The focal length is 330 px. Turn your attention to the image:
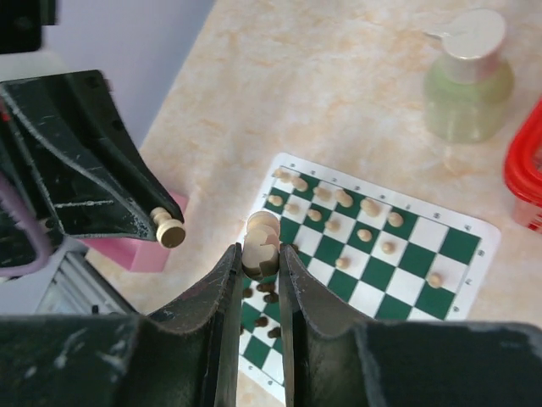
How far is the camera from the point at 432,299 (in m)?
0.409

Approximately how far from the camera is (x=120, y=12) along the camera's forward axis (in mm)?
613

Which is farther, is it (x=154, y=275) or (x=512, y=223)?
(x=154, y=275)

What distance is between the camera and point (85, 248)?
29.89 inches

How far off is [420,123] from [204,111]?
39.1 centimetres

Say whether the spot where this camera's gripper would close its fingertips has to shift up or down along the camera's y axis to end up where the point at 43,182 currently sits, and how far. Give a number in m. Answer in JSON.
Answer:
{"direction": "up", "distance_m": 0.035}

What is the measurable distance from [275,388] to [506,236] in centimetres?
36.2

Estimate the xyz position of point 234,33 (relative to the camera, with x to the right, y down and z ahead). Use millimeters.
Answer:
(-73, -341, 651)

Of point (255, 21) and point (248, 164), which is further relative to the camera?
point (255, 21)

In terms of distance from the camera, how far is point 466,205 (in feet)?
1.356

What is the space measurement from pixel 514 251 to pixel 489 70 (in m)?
0.214

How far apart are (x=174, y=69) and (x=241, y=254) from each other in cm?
73.3

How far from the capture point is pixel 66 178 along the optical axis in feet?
0.703

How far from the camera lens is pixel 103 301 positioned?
26.05 inches

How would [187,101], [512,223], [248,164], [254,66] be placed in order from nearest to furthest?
[512,223] → [248,164] → [254,66] → [187,101]

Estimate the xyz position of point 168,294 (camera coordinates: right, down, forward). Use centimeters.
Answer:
(-18.2, 15.8, 59.2)

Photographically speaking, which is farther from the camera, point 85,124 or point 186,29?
point 186,29

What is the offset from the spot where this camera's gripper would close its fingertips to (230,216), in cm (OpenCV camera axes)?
(-6.5, -0.2, 41.9)

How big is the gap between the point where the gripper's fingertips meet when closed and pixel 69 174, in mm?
149

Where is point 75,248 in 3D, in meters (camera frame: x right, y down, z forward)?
(-0.449, 0.098, 0.758)

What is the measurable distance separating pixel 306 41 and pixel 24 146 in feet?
1.625

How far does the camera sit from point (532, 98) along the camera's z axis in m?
0.403

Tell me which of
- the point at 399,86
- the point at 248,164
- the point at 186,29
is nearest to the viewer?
the point at 399,86

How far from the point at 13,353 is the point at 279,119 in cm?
55.7

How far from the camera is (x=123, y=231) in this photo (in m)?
0.202

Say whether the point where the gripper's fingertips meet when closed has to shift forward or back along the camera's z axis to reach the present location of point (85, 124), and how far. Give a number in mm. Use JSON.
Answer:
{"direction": "forward", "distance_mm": 64}

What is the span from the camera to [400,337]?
0.107 feet
